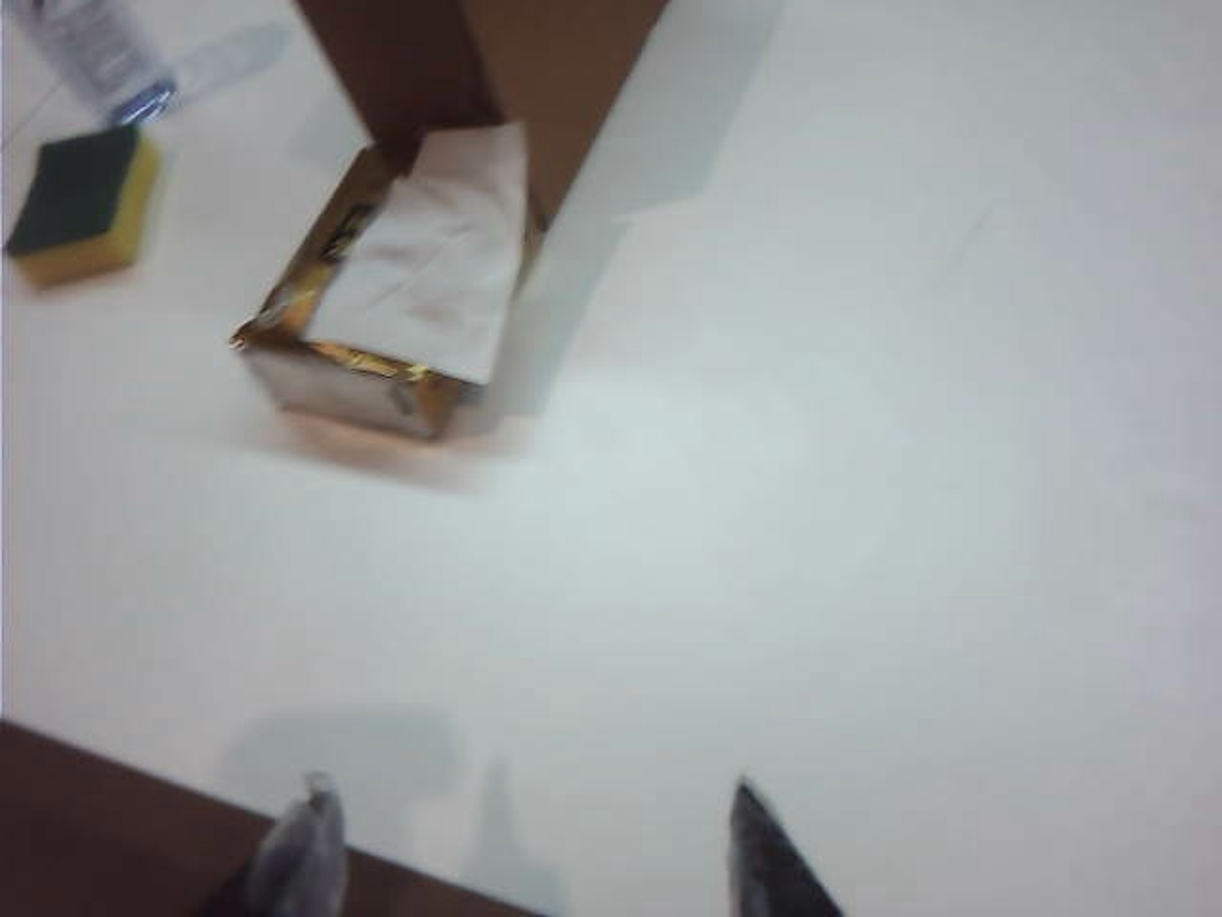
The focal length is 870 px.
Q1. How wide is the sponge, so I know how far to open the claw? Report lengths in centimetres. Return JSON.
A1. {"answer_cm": 7.8}

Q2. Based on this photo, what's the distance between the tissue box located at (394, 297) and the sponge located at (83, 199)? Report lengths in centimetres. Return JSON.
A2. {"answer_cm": 28.0}

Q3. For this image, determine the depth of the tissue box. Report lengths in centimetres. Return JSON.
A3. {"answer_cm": 40.6}

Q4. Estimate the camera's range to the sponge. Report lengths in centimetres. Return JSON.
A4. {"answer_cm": 54.3}

